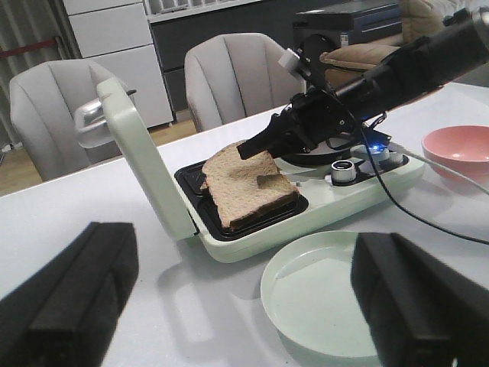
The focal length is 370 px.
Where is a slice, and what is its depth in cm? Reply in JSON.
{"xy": [247, 189], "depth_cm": 50.8}
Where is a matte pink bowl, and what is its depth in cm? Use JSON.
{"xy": [459, 148], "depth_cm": 62.7}
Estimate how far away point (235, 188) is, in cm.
51.4
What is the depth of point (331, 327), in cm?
38.4
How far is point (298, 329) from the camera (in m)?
0.387
